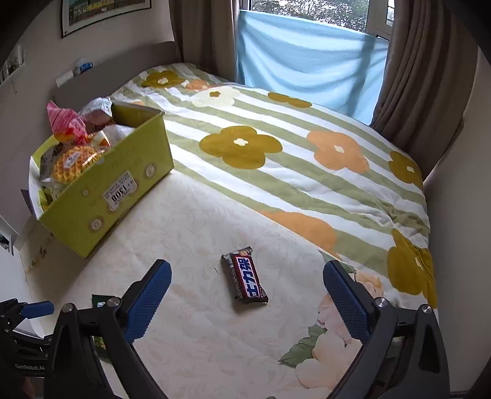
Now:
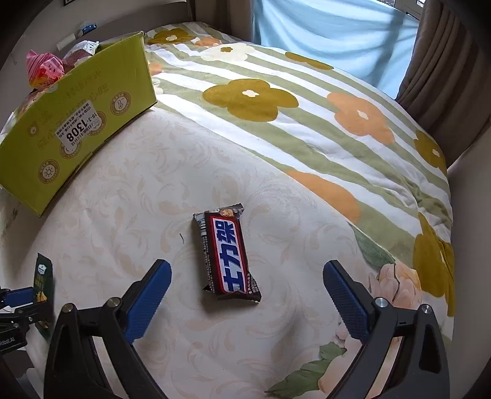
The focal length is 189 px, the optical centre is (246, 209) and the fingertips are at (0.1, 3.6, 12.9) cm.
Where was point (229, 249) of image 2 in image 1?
[247, 273]
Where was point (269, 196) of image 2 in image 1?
[267, 240]
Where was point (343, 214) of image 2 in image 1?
[318, 244]
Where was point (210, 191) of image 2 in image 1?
[229, 239]
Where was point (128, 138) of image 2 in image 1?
[158, 198]
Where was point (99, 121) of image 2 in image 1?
[135, 185]
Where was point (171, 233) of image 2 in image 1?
[208, 267]
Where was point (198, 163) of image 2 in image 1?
[218, 221]
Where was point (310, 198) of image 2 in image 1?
[292, 238]
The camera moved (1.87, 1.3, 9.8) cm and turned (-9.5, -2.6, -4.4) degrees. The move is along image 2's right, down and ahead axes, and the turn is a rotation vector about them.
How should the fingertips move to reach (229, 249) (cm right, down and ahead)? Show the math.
Match in image 1: (247, 273)
Lens distortion: small
Corrected for the turn = (247, 273) rotated by (9.5, 2.6, 4.4) degrees = (252, 240)
Shift in x = 252 − 229 = 23 px
Pixels from centre = 252 − 246 = 6 px
Depth = (focal length × move right − pixels from centre × move ahead) / shift = (189 × 1.87 − 6 × 9.8) / 23 = (353.43 − 58.8) / 23 = 294.63 / 23 = 12.8 cm
Right of the camera = (x − centre x) × depth / focal length = (229 − 246) × 12.8 / 189 = -1.2 cm
Down from the camera = (y − centre y) × depth / focal length = (249 − 209) × 12.8 / 189 = 2.7 cm
Offset = (right, down, depth) − fingertips = (-1.2, 2.7, 12.8) − (0.1, 3.6, 12.9) = (-1.3, -0.9, -0.1) cm
Between the fingers? yes
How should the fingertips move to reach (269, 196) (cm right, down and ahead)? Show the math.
Match in image 1: (267, 240)
Lens distortion: small
Corrected for the turn = (267, 240) rotated by (9.5, 2.6, 4.4) degrees = (274, 210)
Shift in y = 210 − 196 = 14 px
Pixels from centre = 210 − 209 = 1 px
Depth = (focal length × move down − pixels from centre × move ahead) / shift = (189 × 1.3 − 1 × 9.8) / 14 = (245.7 − 9.8) / 14 = 235.9 / 14 = 16.9 cm
Right of the camera = (x − centre x) × depth / focal length = (269 − 246) × 16.9 / 189 = 2.1 cm
Down from the camera = (y − centre y) × depth / focal length = (196 − 209) × 16.9 / 189 = -1.2 cm
Offset = (right, down, depth) − fingertips = (2.1, -1.2, 16.9) − (0.1, 3.6, 12.9) = (2.0, -4.8, 4.0) cm
Between the fingers? no
